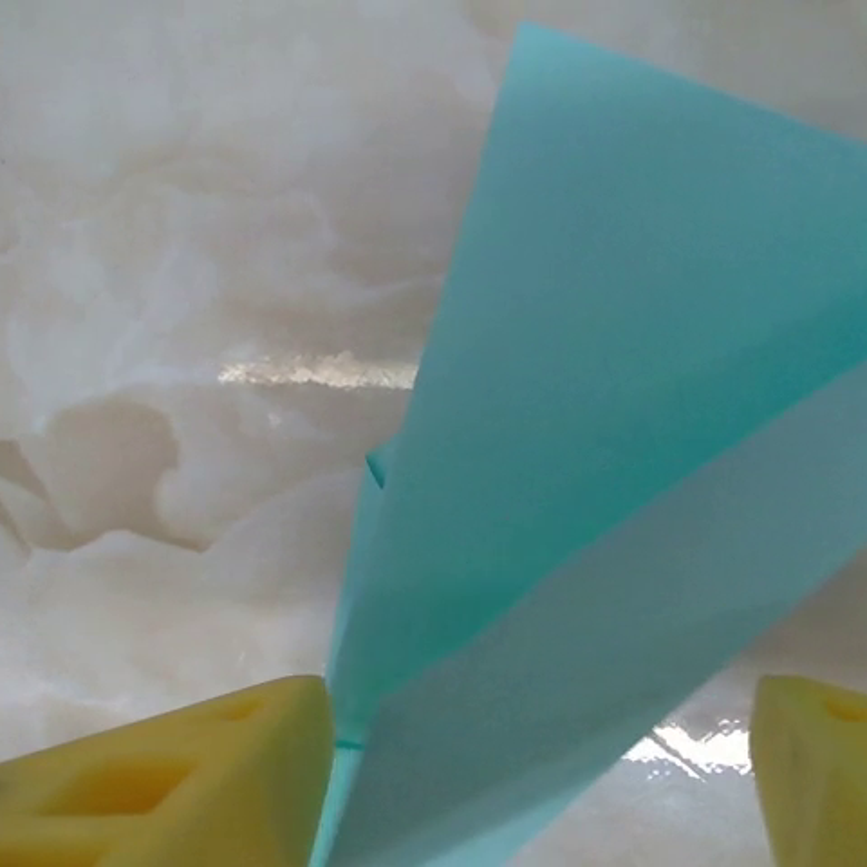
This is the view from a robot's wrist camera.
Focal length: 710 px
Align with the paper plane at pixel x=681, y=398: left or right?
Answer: In this image, the paper plane at pixel x=681, y=398 sits on the gripper's right.
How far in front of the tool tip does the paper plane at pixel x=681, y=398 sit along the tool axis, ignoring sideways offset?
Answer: Projected onto the approach axis, the distance from the fingertips to the paper plane at pixel x=681, y=398 comes to 0.027 meters.
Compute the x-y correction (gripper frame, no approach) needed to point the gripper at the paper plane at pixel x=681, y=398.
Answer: To center the paper plane at pixel x=681, y=398 on the tool axis, the gripper moves 0.020 meters to the right and 0.033 meters up.
